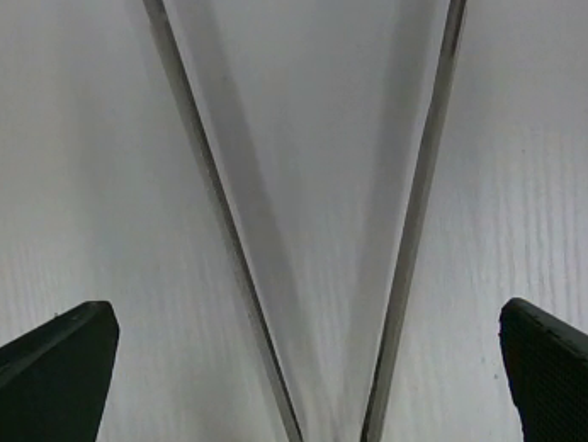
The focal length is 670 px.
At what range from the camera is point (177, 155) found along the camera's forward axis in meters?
0.240

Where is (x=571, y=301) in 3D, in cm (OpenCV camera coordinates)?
(10.4, 3.0, 24.7)

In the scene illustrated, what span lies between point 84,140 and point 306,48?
3.39 inches

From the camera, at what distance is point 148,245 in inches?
9.59

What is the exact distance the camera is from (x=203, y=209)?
24.2 centimetres

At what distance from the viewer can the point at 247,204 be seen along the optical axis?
0.795 feet

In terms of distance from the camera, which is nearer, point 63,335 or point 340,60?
point 63,335

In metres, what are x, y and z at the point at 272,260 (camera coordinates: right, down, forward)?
(-0.008, 0.015, 0.244)

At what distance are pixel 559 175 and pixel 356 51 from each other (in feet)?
0.285

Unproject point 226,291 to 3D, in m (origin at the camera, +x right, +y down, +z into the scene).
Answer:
(-0.025, 0.026, 0.246)

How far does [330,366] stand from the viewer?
24.9 cm

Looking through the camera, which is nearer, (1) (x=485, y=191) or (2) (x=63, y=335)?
(2) (x=63, y=335)

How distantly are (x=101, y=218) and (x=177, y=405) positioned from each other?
7.6 cm

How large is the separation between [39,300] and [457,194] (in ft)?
0.521

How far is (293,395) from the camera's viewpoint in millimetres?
250

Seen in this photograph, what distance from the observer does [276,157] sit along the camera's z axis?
24.0 centimetres

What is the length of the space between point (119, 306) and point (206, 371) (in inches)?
1.59

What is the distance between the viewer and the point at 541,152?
0.240m

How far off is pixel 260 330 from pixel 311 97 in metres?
0.087

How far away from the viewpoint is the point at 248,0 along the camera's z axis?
0.768 feet

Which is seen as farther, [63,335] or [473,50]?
[473,50]
